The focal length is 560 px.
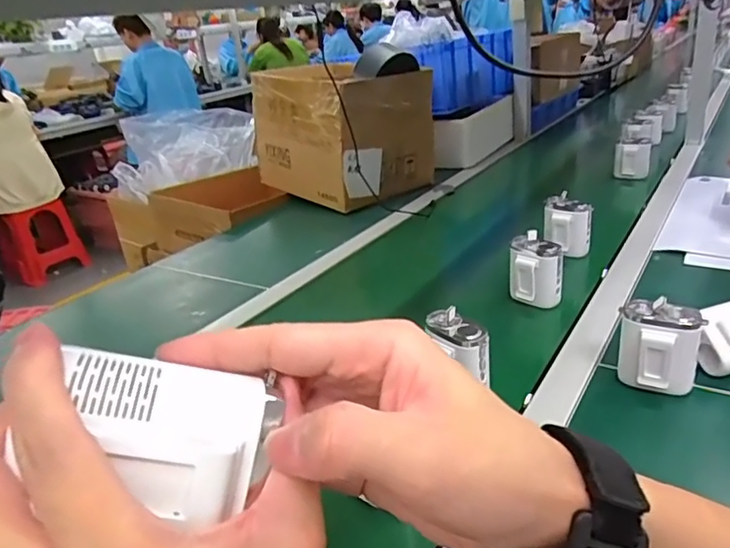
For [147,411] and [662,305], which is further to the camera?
[662,305]

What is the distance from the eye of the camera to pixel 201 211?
4.064 ft

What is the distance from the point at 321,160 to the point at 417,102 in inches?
9.49

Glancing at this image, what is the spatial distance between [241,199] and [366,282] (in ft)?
1.936

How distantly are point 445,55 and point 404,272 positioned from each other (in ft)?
1.993

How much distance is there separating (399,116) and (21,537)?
1.132 meters

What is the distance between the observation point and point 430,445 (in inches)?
6.78

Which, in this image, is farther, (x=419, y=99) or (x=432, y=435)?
(x=419, y=99)

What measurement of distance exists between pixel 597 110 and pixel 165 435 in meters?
2.339

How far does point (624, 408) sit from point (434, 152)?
35.47 inches

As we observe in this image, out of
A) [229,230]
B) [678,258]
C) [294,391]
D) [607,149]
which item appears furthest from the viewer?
[607,149]

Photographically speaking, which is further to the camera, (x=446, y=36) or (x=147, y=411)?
(x=446, y=36)

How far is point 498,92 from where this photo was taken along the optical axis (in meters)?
1.597

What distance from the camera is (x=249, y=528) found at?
0.572ft

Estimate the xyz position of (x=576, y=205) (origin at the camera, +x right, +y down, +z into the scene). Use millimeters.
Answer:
(319, -103, 848)

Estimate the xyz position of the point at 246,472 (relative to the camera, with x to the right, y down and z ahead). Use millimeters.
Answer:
(-39, 65, 184)

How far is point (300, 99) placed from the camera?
1.163m

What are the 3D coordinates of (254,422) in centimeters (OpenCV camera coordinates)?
(-3.8, 5.1, 19.1)

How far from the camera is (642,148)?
116.4cm

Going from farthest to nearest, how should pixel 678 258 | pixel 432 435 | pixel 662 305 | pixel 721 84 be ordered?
pixel 721 84
pixel 678 258
pixel 662 305
pixel 432 435

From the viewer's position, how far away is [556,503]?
0.619ft

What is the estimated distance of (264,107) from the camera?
1290 mm

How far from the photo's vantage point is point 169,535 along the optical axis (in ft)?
0.513
